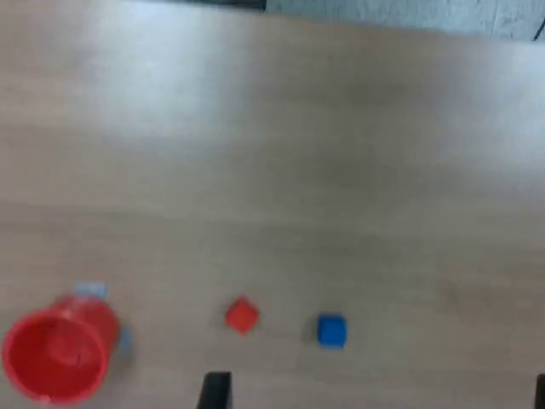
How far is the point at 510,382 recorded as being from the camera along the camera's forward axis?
0.579 m

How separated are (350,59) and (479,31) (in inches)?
33.12

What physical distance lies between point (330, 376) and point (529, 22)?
1029 millimetres

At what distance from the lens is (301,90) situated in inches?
20.39

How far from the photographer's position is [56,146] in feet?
1.700

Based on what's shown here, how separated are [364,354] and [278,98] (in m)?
0.288

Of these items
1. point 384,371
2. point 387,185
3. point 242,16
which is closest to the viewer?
point 242,16

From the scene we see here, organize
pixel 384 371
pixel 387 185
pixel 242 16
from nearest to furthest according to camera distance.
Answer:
pixel 242 16
pixel 387 185
pixel 384 371

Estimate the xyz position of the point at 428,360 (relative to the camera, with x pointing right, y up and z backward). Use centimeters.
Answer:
(17.1, -16.8, -57.1)

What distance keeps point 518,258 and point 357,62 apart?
267mm

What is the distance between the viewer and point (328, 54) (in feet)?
1.682

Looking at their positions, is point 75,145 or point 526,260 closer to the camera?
point 75,145

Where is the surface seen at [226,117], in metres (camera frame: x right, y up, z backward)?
(-0.045, 0.089, -0.519)

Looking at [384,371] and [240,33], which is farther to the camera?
[384,371]

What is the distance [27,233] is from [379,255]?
14.23 inches

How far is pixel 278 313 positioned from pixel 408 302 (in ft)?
0.459

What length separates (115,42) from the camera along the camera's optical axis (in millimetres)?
504

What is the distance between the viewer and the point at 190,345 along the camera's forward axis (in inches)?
21.98

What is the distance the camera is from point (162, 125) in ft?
1.701

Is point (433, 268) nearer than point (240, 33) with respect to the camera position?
No

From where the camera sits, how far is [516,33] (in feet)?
3.981

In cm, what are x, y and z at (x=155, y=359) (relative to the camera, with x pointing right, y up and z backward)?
(-12.4, -16.3, -55.9)

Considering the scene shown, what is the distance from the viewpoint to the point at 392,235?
0.546 meters
